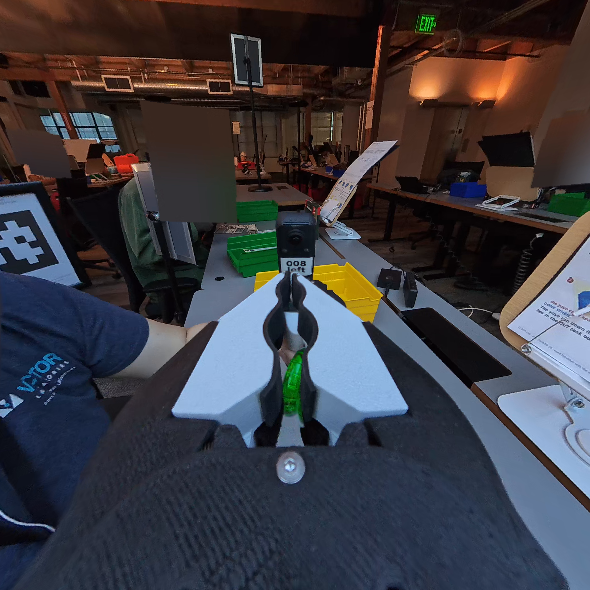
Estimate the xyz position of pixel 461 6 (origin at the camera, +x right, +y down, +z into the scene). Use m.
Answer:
(2.599, -4.512, 3.873)

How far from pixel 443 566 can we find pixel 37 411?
389mm

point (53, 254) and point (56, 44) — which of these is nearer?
point (53, 254)

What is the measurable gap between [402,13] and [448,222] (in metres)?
4.31

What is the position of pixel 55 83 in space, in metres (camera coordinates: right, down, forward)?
(-4.813, -4.257, 4.974)

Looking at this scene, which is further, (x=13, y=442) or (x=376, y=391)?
(x=13, y=442)

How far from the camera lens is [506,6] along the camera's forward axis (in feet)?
12.52

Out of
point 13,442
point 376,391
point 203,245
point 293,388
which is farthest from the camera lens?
point 203,245

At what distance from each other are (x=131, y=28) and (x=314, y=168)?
3.30 meters

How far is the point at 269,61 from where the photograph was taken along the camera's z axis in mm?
4023

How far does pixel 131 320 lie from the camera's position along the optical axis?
0.39 meters

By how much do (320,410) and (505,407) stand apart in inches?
21.04

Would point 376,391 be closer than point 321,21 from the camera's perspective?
Yes

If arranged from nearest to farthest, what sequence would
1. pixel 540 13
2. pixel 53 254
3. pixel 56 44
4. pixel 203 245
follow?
pixel 53 254
pixel 203 245
pixel 56 44
pixel 540 13

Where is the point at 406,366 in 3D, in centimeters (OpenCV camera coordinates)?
(3.4, 2.2, 7.7)

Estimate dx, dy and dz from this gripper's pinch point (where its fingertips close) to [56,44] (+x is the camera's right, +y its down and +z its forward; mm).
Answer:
(-3338, -3494, 3307)

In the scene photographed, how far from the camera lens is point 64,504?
10.70 inches

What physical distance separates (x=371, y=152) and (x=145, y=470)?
1455 mm

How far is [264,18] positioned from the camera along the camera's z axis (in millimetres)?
3769

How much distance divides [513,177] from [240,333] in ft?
7.60

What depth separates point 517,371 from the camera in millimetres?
506

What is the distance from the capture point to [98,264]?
2.82m

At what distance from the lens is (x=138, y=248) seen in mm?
1054

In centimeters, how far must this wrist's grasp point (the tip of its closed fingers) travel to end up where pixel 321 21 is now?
574.1

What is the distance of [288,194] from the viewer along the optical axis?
2297 millimetres

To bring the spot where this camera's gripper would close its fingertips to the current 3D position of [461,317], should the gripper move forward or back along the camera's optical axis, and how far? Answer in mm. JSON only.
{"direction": "forward", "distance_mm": 517}

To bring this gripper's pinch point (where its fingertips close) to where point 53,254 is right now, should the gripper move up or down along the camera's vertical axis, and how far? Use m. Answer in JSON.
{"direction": "up", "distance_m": 0.101}
